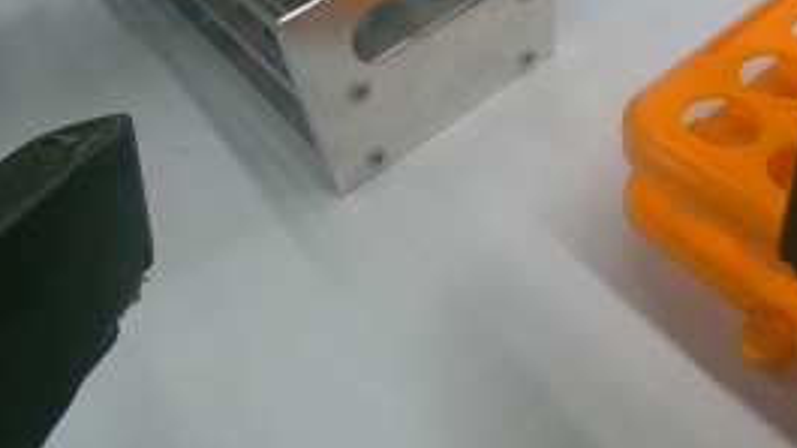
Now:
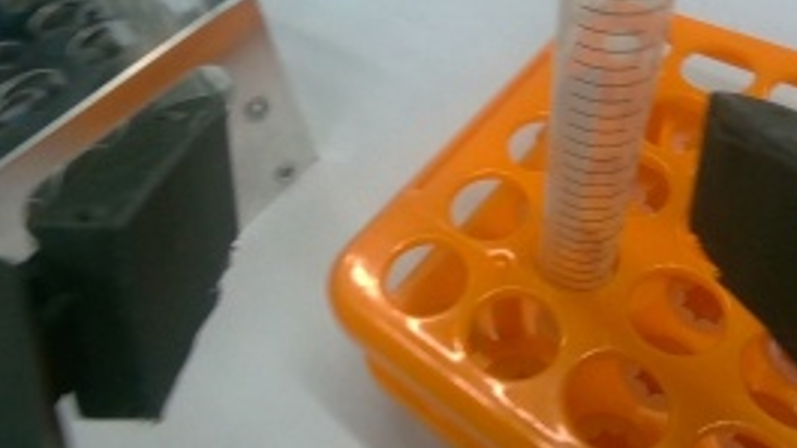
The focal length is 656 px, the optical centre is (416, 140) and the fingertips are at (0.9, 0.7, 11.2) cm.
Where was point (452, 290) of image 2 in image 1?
[745, 135]
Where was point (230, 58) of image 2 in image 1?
out of view
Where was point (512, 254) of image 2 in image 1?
out of view
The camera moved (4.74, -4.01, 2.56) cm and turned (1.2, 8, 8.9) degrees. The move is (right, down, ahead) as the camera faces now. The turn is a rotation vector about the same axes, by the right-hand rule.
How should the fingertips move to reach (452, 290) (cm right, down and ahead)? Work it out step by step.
Same point in image 1: (745, 135)
Lens distortion: small
Without the rotation = (745, 135) rotated by (-1.2, -8, -8.9) degrees = (634, 108)
Disparity in x = 634 - 452 = 182 px
Pixels from centre = 634 - 416 = 218 px
Depth = (focal length · move right - pixels from centre · move ahead) / disparity = (656 · 4.74 - 218 · 2.56) / 182 = (3109.44 - 558.08) / 182 = 2551.36 / 182 = 14.0 cm
Right of the camera = (x - centre x) · depth / focal length = (452 - 416) · 14.0 / 656 = 0.8 cm
Down from the camera = (y - centre y) · depth / focal length = (290 - 140) · 14.0 / 656 = 3.2 cm
From the fingertips = (right, down, depth) - fingertips = (0.8, 3.2, 14.0) - (0.9, 0.7, 11.2) = (-0.1, 2.5, 2.8) cm
Would the fingertips close on that exact spot? no
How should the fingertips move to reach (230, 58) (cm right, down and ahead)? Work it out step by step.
Same point in image 1: out of view, so can't triangulate
Estimated depth ≈ 18.7 cm
Right of the camera = (x - centre x) · depth / focal length = (230 - 416) · 18.7 / 656 = -5.3 cm
Down from the camera = (y - centre y) · depth / focal length = (58 - 140) · 18.7 / 656 = -2.3 cm
From the fingertips = (right, down, depth) - fingertips = (-5.3, -2.3, 18.7) - (0.9, 0.7, 11.2) = (-6.2, -3.0, 7.5) cm
Would the fingertips close on that exact spot? no
